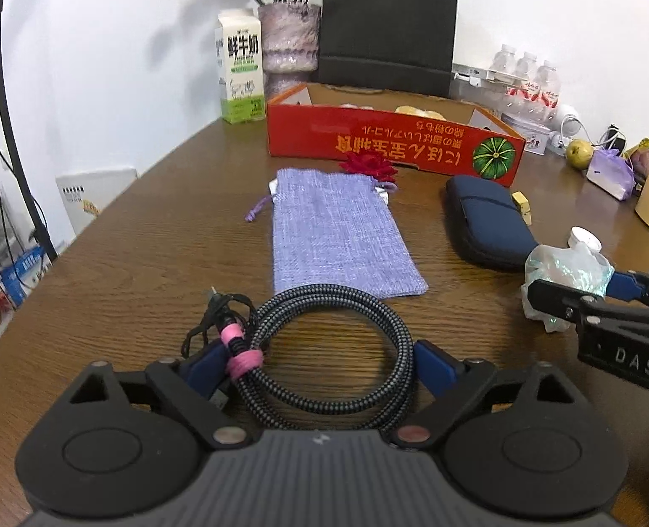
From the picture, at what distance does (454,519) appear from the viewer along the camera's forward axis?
3.4 cm

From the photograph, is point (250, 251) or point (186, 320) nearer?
point (186, 320)

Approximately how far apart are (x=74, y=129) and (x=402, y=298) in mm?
1069

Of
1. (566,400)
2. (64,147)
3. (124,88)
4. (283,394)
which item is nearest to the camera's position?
(566,400)

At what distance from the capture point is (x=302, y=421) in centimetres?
12.7

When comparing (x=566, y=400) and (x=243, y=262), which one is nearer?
(x=566, y=400)

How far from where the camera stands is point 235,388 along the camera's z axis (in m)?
0.136

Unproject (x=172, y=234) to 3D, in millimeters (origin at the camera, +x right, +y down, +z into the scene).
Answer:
(-130, -25, 244)

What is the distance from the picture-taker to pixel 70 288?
0.187m

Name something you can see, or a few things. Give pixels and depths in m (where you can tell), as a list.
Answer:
- wooden table (135,260): 0.216 m
- red fabric flower (369,163): 0.300 m
- purple woven pouch (337,231): 0.219 m
- open red cardboard box (388,142): 0.344 m
- navy case (484,218): 0.228 m
- coiled black braided cable (325,344)

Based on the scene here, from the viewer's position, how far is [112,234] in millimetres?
244

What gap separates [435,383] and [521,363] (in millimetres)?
82

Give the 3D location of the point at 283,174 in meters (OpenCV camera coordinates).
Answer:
(-0.035, -0.077, 0.261)

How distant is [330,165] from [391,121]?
3.51 inches

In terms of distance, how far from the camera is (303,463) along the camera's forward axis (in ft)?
0.164

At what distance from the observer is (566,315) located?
12.8cm

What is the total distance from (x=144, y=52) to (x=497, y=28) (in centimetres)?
84.5

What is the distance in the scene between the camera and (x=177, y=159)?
389mm
